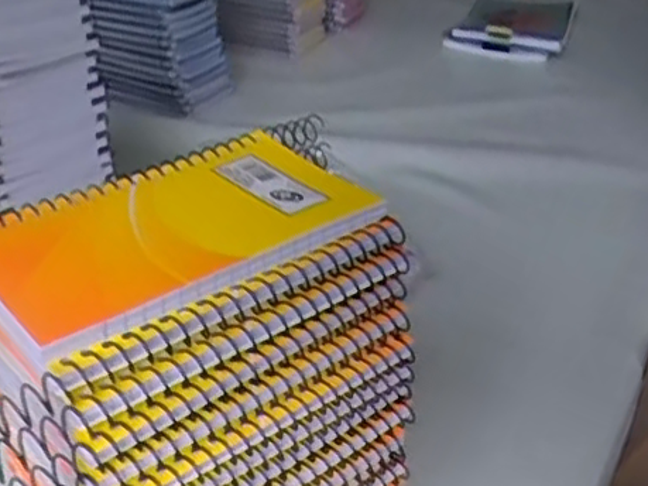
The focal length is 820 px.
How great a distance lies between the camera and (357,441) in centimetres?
31.3

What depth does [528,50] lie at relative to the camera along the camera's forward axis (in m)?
1.120

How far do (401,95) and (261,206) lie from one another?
97.6cm

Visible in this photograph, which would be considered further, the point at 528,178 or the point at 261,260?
the point at 528,178

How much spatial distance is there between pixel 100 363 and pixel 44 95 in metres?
0.342

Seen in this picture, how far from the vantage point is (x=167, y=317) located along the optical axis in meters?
0.248

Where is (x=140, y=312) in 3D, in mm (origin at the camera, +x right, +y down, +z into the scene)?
(-55, 21, 245)

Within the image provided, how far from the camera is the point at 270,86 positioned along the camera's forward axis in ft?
3.816

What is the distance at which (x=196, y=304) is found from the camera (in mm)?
254

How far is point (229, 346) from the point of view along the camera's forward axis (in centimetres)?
25.9

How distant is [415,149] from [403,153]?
17 mm

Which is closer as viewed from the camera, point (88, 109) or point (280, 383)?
point (280, 383)

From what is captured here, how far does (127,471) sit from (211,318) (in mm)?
52

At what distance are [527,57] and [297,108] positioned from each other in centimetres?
32.7

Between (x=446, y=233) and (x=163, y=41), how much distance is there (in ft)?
1.269

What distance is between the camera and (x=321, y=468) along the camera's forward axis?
0.997 feet

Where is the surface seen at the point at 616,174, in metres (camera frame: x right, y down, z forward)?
(0.299, -0.070, 0.833)

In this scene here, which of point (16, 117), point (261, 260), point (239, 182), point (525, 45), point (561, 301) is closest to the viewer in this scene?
point (261, 260)

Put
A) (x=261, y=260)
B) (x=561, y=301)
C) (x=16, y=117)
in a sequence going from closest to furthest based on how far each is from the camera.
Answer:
1. (x=261, y=260)
2. (x=16, y=117)
3. (x=561, y=301)

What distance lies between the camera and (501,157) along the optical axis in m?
0.898

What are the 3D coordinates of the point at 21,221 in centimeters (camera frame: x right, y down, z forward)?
(-10.5, -0.8, 28.9)

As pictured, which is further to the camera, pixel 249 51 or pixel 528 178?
pixel 249 51

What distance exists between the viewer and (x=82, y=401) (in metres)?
0.236
